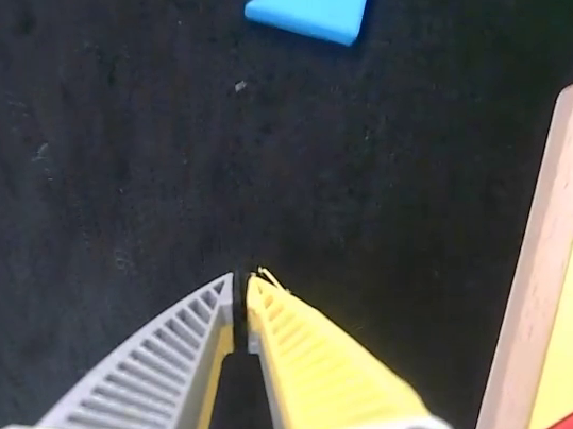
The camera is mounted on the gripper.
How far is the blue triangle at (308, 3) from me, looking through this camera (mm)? ~140 millimetres
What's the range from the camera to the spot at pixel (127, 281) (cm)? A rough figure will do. ~14 centimetres
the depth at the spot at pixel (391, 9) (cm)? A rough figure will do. ~15 centimetres
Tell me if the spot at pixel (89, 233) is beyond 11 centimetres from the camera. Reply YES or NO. YES
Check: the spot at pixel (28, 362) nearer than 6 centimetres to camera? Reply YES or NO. NO
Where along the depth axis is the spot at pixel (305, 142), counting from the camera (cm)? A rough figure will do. ~14 centimetres
